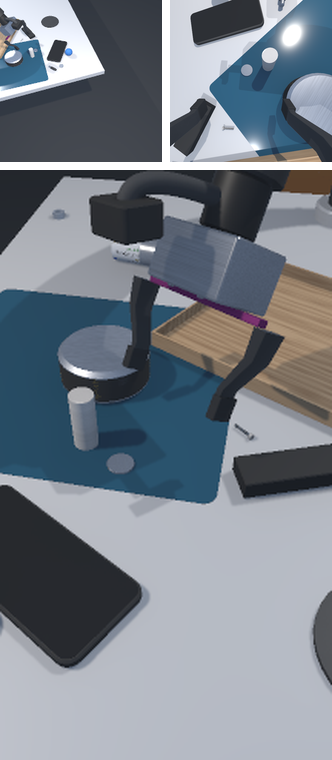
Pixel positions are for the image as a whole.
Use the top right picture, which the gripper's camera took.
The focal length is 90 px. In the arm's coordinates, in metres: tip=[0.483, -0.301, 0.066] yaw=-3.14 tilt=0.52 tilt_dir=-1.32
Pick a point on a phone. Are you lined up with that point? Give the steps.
Phone: at (226, 20)
Going straight down, the gripper lands at: (249, 100)
Error right in the image: about -0.047 m
Error up in the image: about 0.157 m
Image right, in the arm's axes = (cos(yaw), sin(yaw)) = (cos(-3.14), sin(-3.14)) = (-1.000, -0.002)
Image up, in the arm's axes = (-sin(yaw), cos(yaw)) = (0.002, -1.000)
Move = error right * image right + error up * image up = -0.047 * (-1.000, -0.002) + 0.157 * (0.002, -1.000) = (0.047, -0.157) m
Target = tip + move = (0.483, -0.301) + (0.047, -0.157) = (0.530, -0.458) m
Length of the move = sqrt(0.047^2 + (-0.157)^2) = 0.164 m
Lined up (within 0.02 m)? 0.164 >= 0.02, so no
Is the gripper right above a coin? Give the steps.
Coin: at (246, 70)
Going straight down, the gripper lands at: (249, 100)
Error right in the image: about -0.005 m
Error up in the image: about 0.057 m
Image right, in the arm's axes = (cos(yaw), sin(yaw)) = (cos(-3.14), sin(-3.14)) = (-1.000, -0.002)
Image up, in the arm's axes = (-sin(yaw), cos(yaw)) = (0.002, -1.000)
Move = error right * image right + error up * image up = -0.005 * (-1.000, -0.002) + 0.057 * (0.002, -1.000) = (0.005, -0.057) m
Target = tip + move = (0.483, -0.301) + (0.005, -0.057) = (0.488, -0.358) m
Length of the move = sqrt(0.005^2 + (-0.057)^2) = 0.057 m
Lined up (within 0.02 m)? 0.057 >= 0.02, so no
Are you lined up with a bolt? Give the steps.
Bolt: at (226, 128)
Going straight down, the gripper lands at: (249, 100)
Error right in the image: about -0.043 m
Error up in the image: about -0.050 m
Image right, in the arm's axes = (cos(yaw), sin(yaw)) = (cos(-3.14), sin(-3.14)) = (-1.000, -0.002)
Image up, in the arm's axes = (-sin(yaw), cos(yaw)) = (0.002, -1.000)
Move = error right * image right + error up * image up = -0.043 * (-1.000, -0.002) + (-0.050) * (0.002, -1.000) = (0.043, 0.050) m
Target = tip + move = (0.483, -0.301) + (0.043, 0.050) = (0.526, -0.251) m
Length of the move = sqrt(0.043^2 + 0.050^2) = 0.066 m
Lined up (within 0.02 m)? 0.066 >= 0.02, so no
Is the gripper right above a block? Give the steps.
Block: at (194, 133)
Going straight down, the gripper lands at: (249, 100)
Error right in the image: about -0.095 m
Error up in the image: about -0.057 m
Image right, in the arm's axes = (cos(yaw), sin(yaw)) = (cos(-3.14), sin(-3.14)) = (-1.000, -0.002)
Image up, in the arm's axes = (-sin(yaw), cos(yaw)) = (0.002, -1.000)
Move = error right * image right + error up * image up = -0.095 * (-1.000, -0.002) + (-0.057) * (0.002, -1.000) = (0.095, 0.057) m
Target = tip + move = (0.483, -0.301) + (0.095, 0.057) = (0.578, -0.244) m
Length of the move = sqrt(0.095^2 + 0.057^2) = 0.111 m
Lined up (within 0.02 m)? 0.111 >= 0.02, so no
